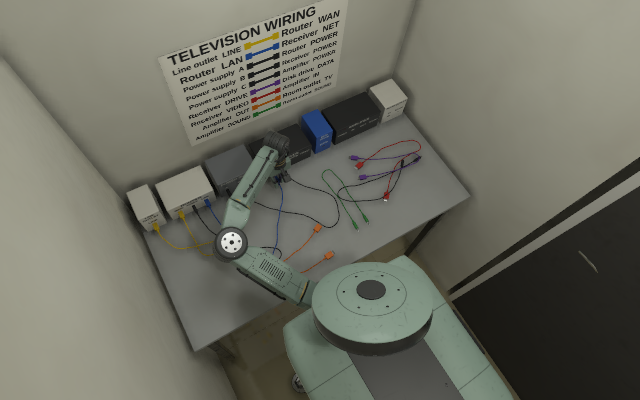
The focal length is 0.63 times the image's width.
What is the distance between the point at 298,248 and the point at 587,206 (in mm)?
920

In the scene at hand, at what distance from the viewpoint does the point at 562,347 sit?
5.186 feet

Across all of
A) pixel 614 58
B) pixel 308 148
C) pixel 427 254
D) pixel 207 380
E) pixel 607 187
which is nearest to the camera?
pixel 614 58

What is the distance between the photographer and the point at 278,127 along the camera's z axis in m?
1.65

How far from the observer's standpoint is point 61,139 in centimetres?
103.8

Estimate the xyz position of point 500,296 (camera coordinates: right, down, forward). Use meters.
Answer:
(0.790, 0.422, 1.800)

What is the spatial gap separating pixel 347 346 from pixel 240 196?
1.990 feet

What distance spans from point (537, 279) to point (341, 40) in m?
1.13

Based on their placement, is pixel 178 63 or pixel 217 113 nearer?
pixel 178 63

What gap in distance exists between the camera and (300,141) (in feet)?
5.24

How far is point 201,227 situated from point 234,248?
40.7 cm

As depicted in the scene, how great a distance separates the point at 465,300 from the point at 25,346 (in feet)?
6.57

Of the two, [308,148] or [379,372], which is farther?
[308,148]

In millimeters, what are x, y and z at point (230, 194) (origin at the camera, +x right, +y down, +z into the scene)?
(-331, -20, 1520)

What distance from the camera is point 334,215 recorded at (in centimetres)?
156.2

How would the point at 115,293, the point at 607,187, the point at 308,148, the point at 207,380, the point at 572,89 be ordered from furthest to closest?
the point at 308,148 → the point at 207,380 → the point at 607,187 → the point at 572,89 → the point at 115,293

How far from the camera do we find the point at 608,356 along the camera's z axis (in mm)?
1388

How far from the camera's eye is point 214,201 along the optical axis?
1.55m

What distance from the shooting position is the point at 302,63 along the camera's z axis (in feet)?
4.60

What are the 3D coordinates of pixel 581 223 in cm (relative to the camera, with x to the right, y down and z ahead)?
(79.1, 7.1, 124.4)

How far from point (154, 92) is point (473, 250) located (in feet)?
4.68

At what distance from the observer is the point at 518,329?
179.0cm

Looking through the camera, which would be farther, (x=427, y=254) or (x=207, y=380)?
(x=427, y=254)
